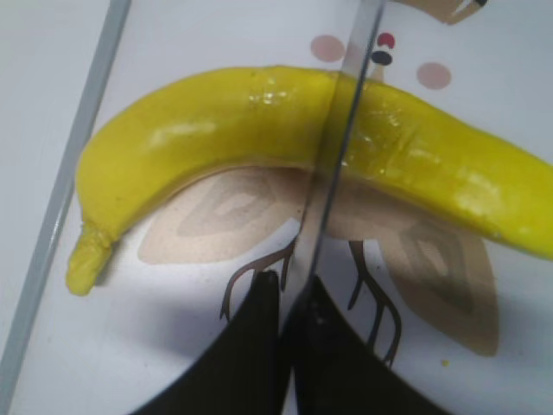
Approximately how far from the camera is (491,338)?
15.8 cm

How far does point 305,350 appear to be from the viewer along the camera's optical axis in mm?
85

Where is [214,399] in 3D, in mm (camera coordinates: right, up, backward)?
(-10, -30, -64)

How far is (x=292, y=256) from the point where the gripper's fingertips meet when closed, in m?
0.038

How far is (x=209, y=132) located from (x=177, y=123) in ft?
0.033

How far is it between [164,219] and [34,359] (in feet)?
0.234

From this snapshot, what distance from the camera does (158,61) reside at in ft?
0.508

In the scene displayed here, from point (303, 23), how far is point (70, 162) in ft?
0.330

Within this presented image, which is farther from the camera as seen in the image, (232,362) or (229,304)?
(229,304)

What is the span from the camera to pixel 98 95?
0.517ft

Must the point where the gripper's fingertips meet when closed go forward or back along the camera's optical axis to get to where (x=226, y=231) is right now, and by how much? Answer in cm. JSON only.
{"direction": "forward", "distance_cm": 3.7}

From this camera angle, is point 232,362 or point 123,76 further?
point 123,76

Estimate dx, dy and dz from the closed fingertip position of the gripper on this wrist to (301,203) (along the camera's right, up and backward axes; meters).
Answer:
(0.006, 0.029, -0.037)

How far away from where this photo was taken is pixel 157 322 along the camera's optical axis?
15.8 cm

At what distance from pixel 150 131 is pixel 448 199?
9.4 cm

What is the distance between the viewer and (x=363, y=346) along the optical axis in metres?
0.083

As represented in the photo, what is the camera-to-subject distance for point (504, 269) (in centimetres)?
15.7

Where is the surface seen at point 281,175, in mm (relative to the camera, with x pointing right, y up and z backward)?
(1, 7, -156)

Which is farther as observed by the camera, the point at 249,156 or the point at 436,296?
the point at 436,296

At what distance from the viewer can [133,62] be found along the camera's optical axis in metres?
0.155

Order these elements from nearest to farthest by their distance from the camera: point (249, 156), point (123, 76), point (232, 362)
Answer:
1. point (232, 362)
2. point (249, 156)
3. point (123, 76)

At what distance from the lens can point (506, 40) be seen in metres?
0.158

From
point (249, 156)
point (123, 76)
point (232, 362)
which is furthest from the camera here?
point (123, 76)

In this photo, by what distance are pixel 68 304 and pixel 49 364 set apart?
0.024 m

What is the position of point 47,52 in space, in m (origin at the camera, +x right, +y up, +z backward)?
(-0.086, 0.053, -0.159)

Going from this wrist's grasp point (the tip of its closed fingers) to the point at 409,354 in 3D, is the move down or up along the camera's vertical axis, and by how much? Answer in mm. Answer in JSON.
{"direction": "down", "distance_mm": 26}

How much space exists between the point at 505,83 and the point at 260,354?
0.136 meters
